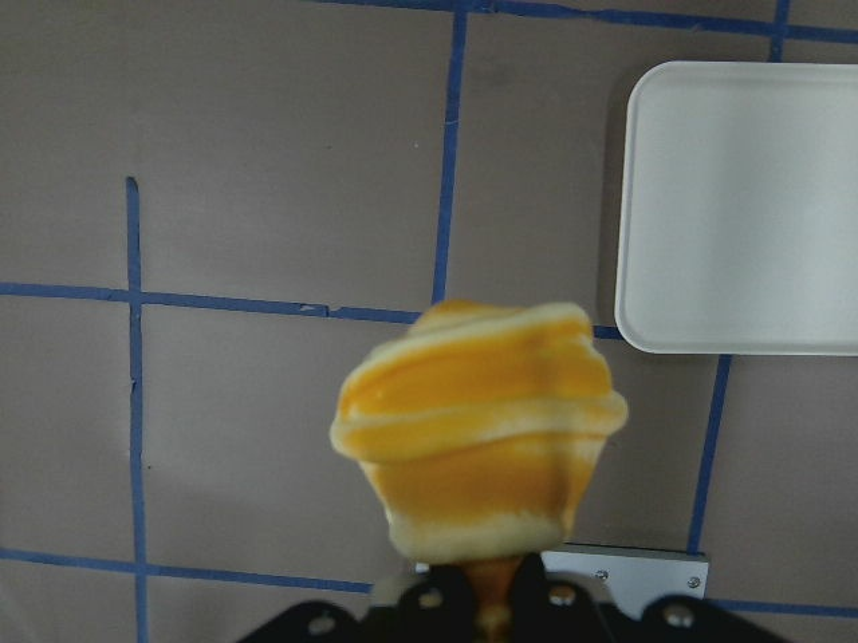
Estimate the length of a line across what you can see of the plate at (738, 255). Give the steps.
True size ~ 22.0 cm
Opposite edges: (736, 63), (736, 352)
Size in pixels = 352 - 63 = 289 px
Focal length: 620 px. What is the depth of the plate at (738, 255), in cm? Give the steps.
Distance from the camera = focal length * true size / size in pixels = 620 * 22.0 / 289 = 47.2 cm
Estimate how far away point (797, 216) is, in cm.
48.0
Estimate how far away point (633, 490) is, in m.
0.53
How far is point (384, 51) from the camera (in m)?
0.47
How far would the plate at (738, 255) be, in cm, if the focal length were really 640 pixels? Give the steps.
Distance from the camera = focal length * true size / size in pixels = 640 * 22.0 / 289 = 48.7 cm
